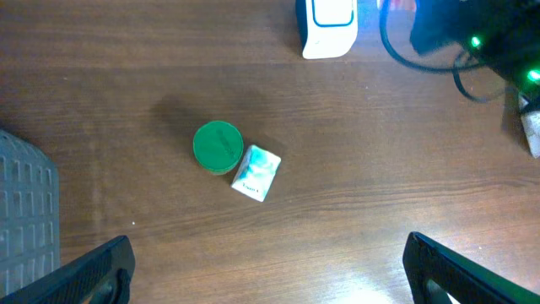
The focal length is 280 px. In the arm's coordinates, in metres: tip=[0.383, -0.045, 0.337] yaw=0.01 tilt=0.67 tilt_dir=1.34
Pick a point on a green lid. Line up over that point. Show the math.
Green lid: at (218, 143)
Going straight down, the gripper lands at: (228, 215)
Offset right in the picture: about -0.021 m
Offset up in the picture: about 0.095 m
Picture right, in the arm's axes = (cos(yaw), sin(yaw)) = (cos(0.01), sin(0.01)) = (1.000, 0.010)
Picture up, in the arm's axes = (-sin(yaw), cos(yaw)) = (-0.010, 1.000)
Move = offset right * picture right + offset up * picture up = -0.021 * (1.000, 0.010) + 0.095 * (-0.010, 1.000) = (-0.022, 0.095) m
Goal = tip + move = (0.383, -0.045) + (-0.022, 0.095) = (0.361, 0.050) m
Distance to move = sqrt((-0.022)^2 + 0.095^2) = 0.098 m
Lined up to begin with (within 0.02 m)? 0.098 >= 0.02, so no
